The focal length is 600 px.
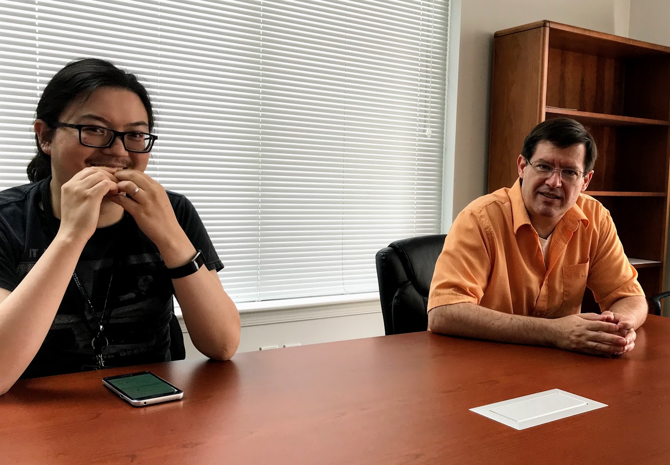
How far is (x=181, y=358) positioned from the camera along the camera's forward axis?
5.46ft

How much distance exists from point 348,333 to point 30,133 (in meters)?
1.72

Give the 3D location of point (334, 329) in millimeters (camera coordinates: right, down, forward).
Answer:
(-1, 493, 3041)

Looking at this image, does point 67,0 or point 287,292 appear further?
point 287,292

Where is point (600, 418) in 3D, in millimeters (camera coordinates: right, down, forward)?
(490, 343, 1106)

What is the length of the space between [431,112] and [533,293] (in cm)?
160

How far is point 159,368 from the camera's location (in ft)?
4.20

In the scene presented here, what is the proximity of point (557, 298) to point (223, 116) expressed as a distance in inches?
63.2

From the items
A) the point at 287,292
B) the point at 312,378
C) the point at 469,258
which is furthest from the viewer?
the point at 287,292

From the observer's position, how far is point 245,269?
282 centimetres

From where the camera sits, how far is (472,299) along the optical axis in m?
1.81

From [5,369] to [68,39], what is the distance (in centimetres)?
166

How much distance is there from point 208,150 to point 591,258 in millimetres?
1638

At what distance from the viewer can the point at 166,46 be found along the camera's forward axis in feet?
8.32

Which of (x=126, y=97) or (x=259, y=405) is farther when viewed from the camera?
(x=126, y=97)

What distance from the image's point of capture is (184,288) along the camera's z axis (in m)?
1.37

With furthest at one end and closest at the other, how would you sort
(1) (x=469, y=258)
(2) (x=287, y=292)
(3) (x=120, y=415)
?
1. (2) (x=287, y=292)
2. (1) (x=469, y=258)
3. (3) (x=120, y=415)

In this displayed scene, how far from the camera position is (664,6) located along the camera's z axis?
3.79 metres

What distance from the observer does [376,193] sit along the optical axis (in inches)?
125

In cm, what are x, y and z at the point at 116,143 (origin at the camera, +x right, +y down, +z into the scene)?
(-50, -20, 138)

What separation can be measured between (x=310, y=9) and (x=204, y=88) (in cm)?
69

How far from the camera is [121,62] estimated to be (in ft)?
8.06
